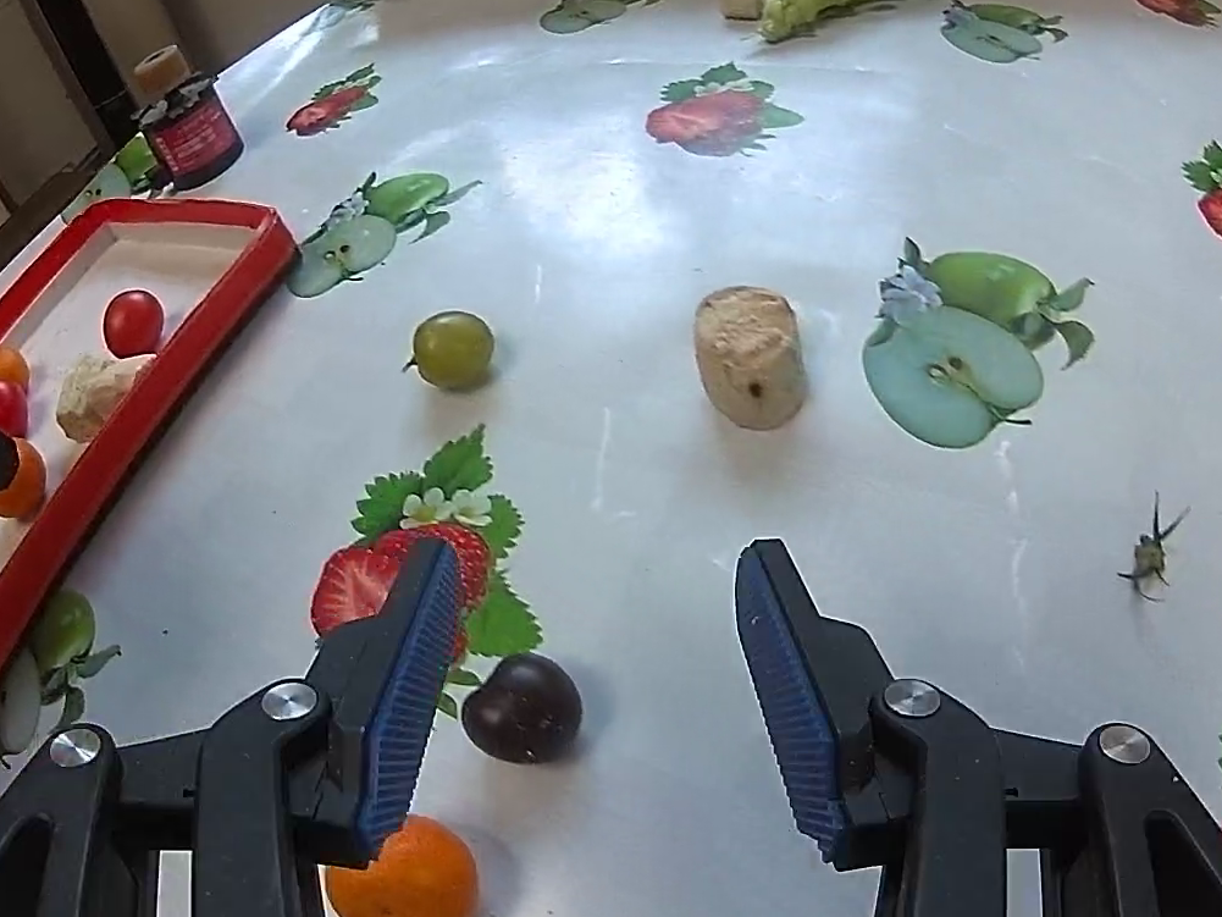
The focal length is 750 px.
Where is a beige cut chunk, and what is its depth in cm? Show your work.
Pixel: (746, 346)
Endpoints: (737, 285), (761, 429)
Size in pixels = √((761 - 737)² + (429 - 285)²) = 146 px
Physical size ≈ 4.4 cm
Distance = focal length × physical size / size in pixels = 750 × 4.4 / 146 = 22.6 cm
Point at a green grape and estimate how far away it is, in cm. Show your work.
Pixel: (448, 346)
Endpoints: (413, 341), (491, 358)
Size in pixels = √((491 - 413)² + (358 - 341)²) = 80 px
Physical size ≈ 2.7 cm
Distance = focal length × physical size / size in pixels = 750 × 2.7 / 80 = 25.3 cm
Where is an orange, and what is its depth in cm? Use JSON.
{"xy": [414, 898], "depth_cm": 12.7}
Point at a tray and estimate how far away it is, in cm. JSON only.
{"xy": [130, 242], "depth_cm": 40.7}
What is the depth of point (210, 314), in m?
0.289
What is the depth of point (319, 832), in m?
0.063
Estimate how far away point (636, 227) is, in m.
0.300
